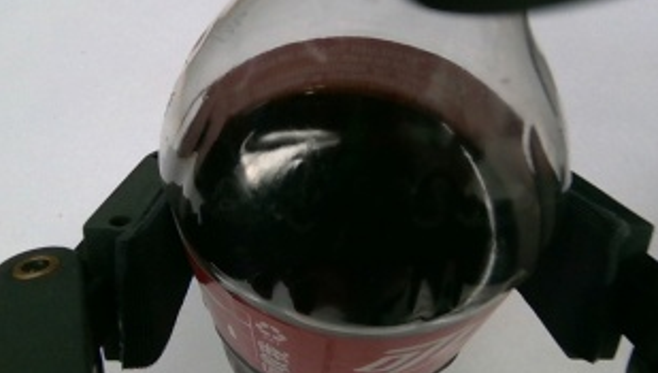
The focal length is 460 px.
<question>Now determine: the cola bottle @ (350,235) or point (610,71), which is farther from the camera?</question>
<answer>point (610,71)</answer>
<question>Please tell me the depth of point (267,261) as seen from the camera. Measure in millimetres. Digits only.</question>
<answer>66</answer>
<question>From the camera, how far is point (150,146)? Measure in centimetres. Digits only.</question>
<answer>24.7</answer>
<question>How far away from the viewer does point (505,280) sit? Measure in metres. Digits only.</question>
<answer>0.070</answer>
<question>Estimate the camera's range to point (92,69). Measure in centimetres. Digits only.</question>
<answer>27.5</answer>
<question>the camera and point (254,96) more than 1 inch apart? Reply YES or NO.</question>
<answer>YES</answer>
